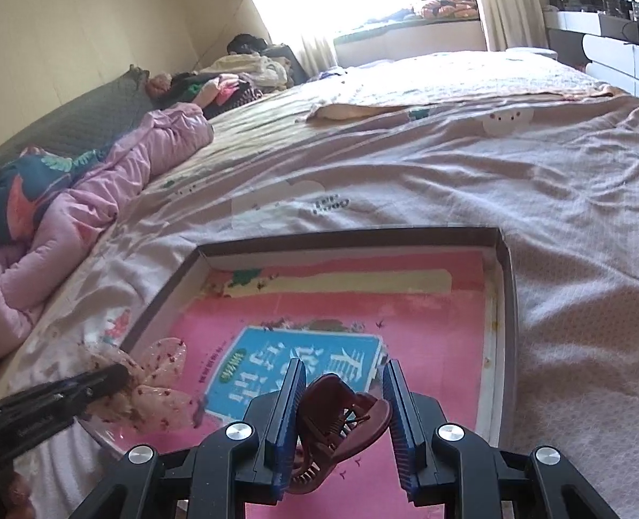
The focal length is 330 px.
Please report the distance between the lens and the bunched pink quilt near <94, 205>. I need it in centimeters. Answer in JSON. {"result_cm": 73.8}
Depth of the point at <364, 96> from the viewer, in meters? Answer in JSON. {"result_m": 0.820}
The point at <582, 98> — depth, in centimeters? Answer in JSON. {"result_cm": 44.2}
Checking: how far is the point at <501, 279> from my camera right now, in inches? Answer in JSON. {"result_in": 7.5}
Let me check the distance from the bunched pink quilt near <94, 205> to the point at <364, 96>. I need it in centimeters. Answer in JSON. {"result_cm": 78.8}
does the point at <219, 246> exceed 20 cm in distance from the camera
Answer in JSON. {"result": true}
